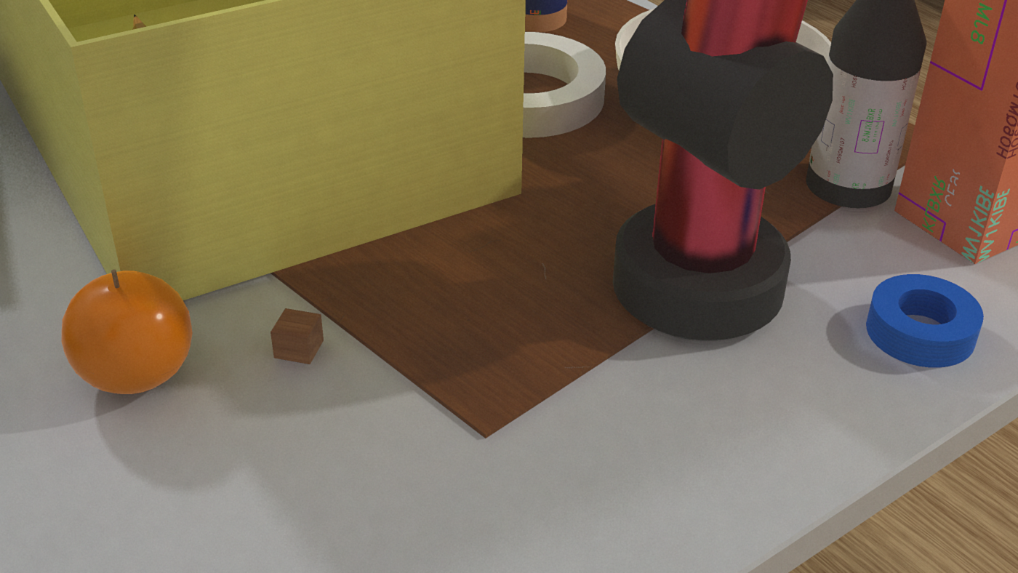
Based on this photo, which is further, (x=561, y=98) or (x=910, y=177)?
(x=561, y=98)

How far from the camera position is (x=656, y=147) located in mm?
873

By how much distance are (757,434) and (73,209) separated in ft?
1.461

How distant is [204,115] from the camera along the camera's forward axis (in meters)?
0.675

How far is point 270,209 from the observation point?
73.0 centimetres

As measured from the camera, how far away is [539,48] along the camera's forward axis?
0.944 meters

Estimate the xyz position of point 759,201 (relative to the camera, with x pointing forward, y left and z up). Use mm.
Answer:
(690, -137, 46)

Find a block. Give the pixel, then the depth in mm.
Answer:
[297, 336], 682 mm

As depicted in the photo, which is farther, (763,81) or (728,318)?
(728,318)

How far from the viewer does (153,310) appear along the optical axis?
2.113ft

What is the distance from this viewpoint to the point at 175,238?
0.707 m

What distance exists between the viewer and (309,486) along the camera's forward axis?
2.042 ft

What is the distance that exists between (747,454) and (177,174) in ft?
1.110

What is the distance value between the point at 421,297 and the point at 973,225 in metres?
0.337

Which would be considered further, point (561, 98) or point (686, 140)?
point (561, 98)

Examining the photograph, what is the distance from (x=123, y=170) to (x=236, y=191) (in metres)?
0.067

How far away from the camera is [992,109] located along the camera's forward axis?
28.52 inches

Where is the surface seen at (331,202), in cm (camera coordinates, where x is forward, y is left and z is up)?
(75.0, 10.6, 5.0)
